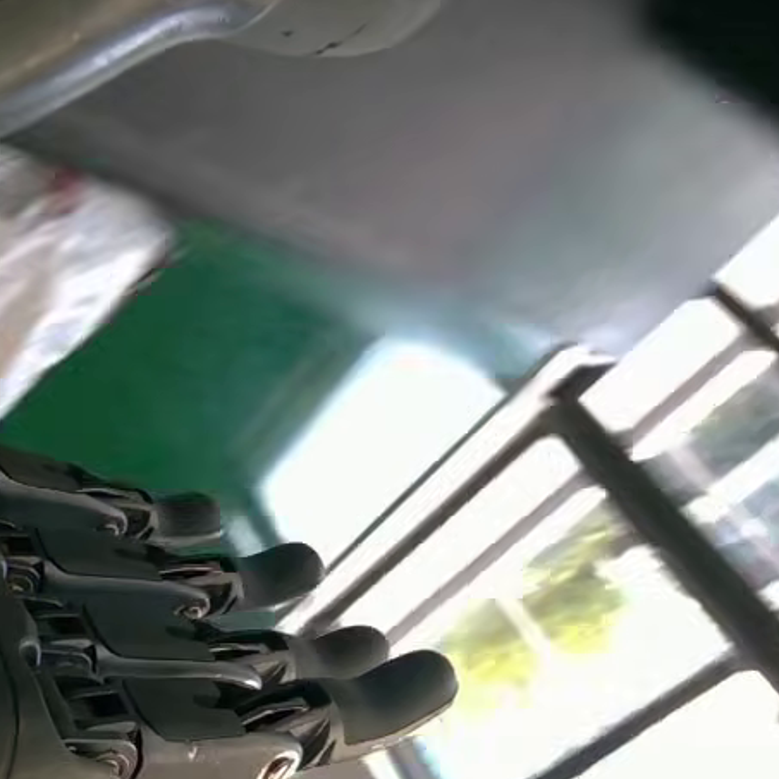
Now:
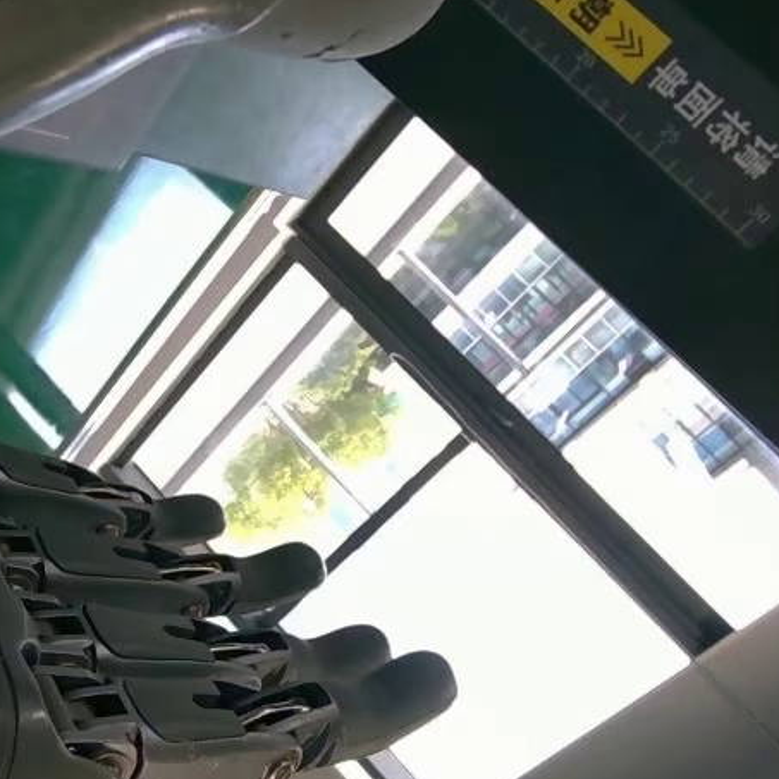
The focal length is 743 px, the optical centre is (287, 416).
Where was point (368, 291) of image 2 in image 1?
[621, 472]
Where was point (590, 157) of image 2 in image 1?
out of view
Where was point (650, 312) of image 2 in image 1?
out of view
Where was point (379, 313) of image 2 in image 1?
[632, 497]
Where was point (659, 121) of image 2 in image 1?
out of view
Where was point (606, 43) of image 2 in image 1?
out of view
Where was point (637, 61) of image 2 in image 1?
out of view
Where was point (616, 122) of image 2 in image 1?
out of view
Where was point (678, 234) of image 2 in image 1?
out of view
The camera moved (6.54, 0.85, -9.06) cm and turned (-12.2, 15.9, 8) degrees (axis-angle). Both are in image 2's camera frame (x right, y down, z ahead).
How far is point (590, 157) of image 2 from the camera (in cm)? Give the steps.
In image 1: out of view, so can't triangulate
Estimated depth ≈ 32.2 cm
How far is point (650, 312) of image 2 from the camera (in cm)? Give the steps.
In image 1: out of view, so can't triangulate
Estimated depth ≈ 32.4 cm
